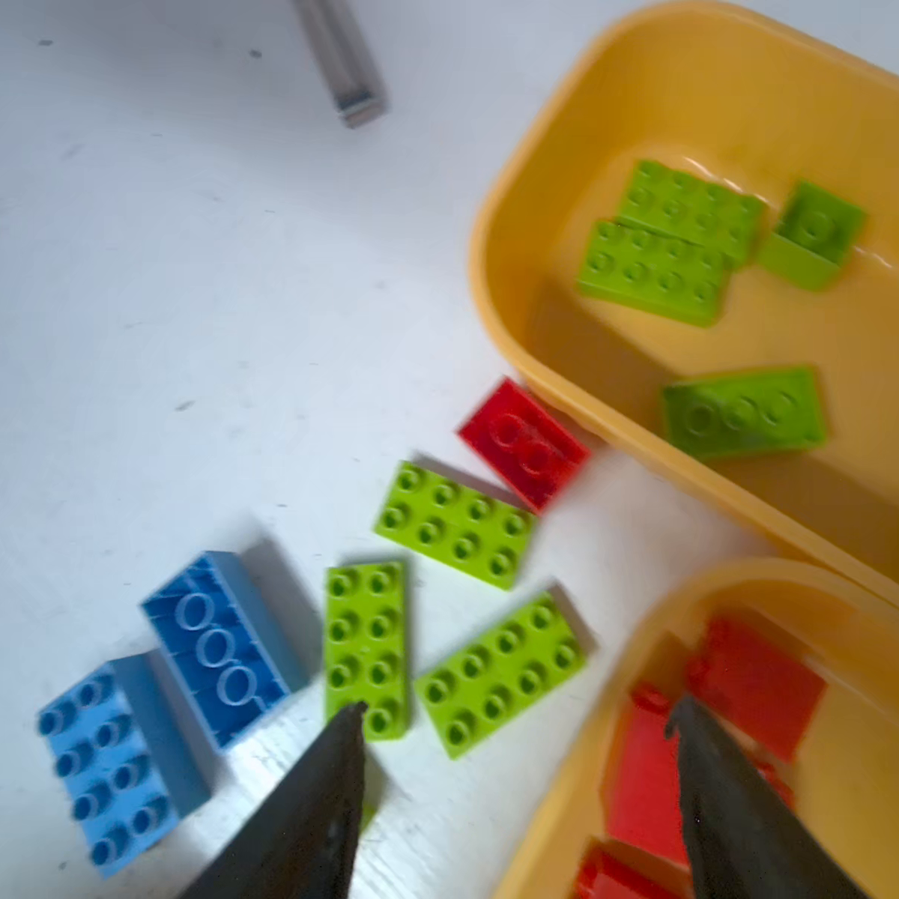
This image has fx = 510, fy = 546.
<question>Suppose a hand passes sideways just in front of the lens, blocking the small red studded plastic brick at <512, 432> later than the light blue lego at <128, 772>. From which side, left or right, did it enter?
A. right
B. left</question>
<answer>B</answer>
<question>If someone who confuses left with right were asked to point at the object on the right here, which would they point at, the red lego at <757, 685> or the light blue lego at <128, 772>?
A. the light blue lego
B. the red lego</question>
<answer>A</answer>
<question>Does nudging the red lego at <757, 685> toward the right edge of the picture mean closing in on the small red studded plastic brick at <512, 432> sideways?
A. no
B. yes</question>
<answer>A</answer>
